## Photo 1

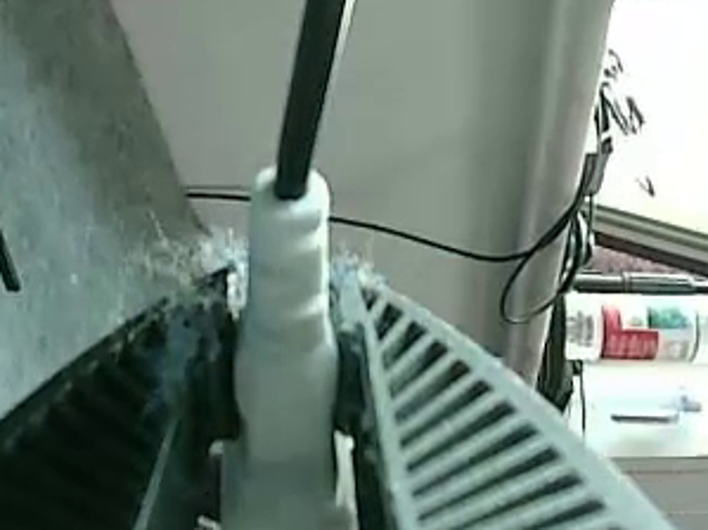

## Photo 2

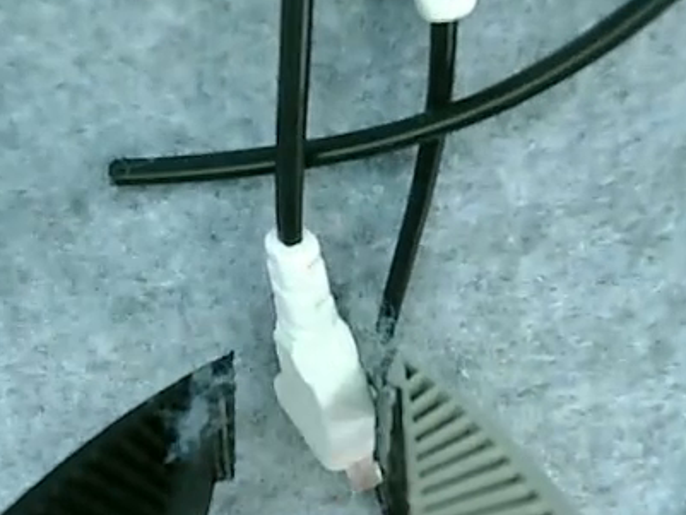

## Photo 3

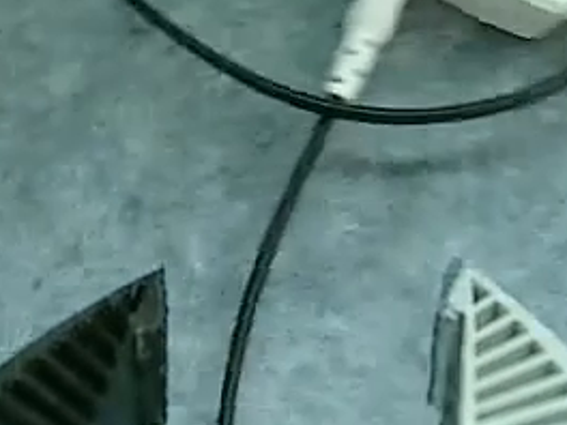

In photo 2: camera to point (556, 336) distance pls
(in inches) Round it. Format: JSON {"answer_in": 6}
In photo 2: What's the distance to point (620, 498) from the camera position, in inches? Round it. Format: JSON {"answer_in": 7}
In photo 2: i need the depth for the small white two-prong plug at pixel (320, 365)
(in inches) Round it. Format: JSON {"answer_in": 5}
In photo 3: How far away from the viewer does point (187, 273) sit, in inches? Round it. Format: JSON {"answer_in": 9}
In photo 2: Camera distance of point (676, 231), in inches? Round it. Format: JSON {"answer_in": 5}
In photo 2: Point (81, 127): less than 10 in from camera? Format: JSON {"answer": true}
